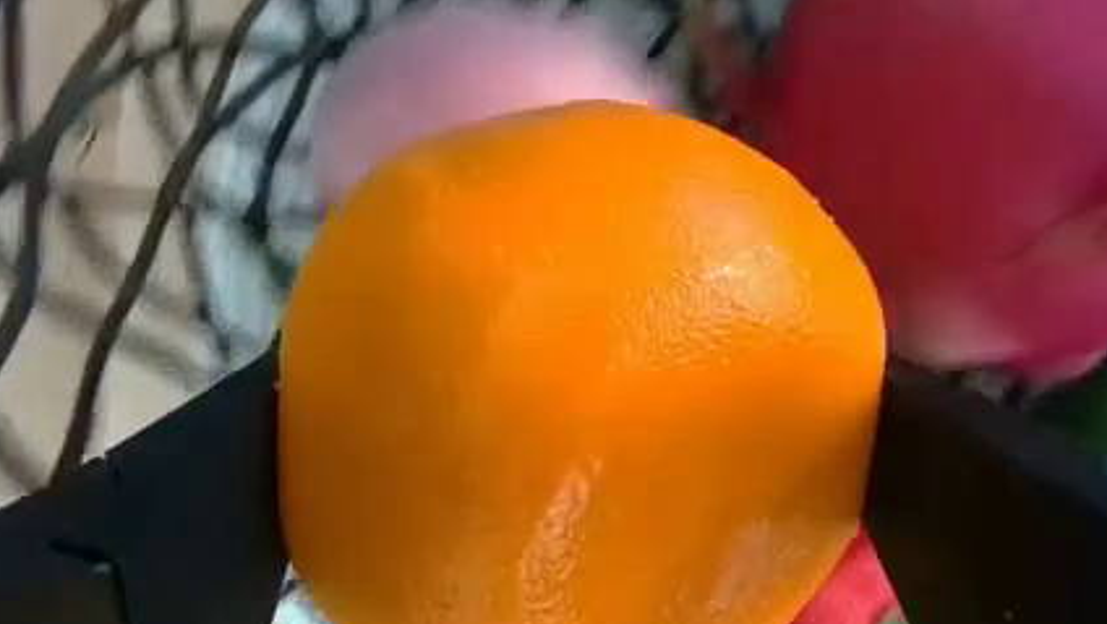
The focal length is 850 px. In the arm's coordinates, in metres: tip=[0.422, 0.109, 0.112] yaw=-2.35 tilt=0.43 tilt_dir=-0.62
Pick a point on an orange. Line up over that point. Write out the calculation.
Orange: at (575, 400)
Going straight down, the gripper lands at: (598, 404)
Offset right in the picture ≈ -0.004 m
Offset up in the picture ≈ 0.004 m
Picture right, in the arm's axes = (cos(yaw), sin(yaw)) = (cos(-2.35), sin(-2.35)) = (-0.703, -0.711)
Picture up, in the arm's axes = (-sin(yaw), cos(yaw)) = (0.711, -0.703)
Move = offset right × picture right + offset up × picture up = -0.004 × (-0.703, -0.711) + 0.004 × (0.711, -0.703) = (0.006, 0.000) m
Goal = tip + move = (0.422, 0.109) + (0.006, 0.000) = (0.428, 0.109) m
Distance to move = √(0.006² + 0.000²) = 0.006 m
Lined up already (within 0.02 m)? 0.006 < 0.02, so yes
